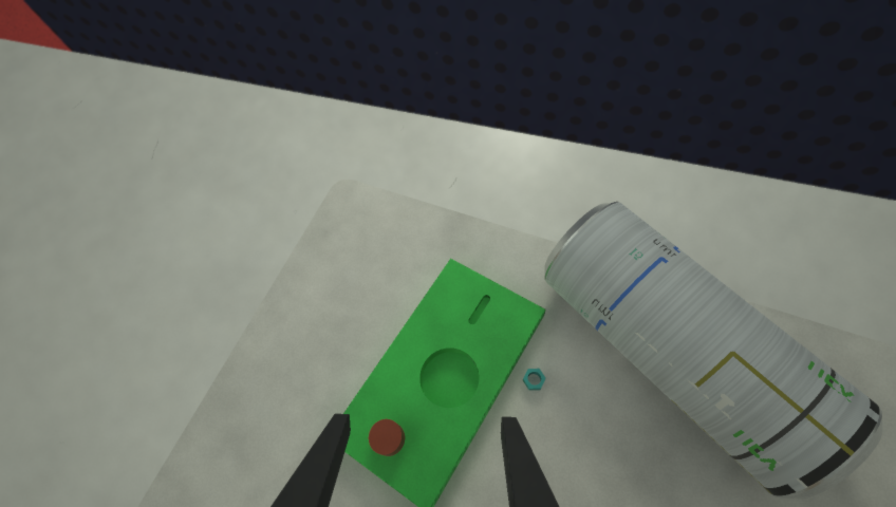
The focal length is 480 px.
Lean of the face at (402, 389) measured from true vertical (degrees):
90
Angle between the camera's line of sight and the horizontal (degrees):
63
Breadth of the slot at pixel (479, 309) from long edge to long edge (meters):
0.004
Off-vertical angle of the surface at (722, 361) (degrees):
65
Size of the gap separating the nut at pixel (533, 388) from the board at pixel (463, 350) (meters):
0.006
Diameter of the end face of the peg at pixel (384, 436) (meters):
0.015
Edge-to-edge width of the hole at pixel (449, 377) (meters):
0.029
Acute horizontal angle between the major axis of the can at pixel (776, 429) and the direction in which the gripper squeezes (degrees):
49
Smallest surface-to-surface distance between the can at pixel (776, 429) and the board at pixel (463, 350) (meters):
0.010
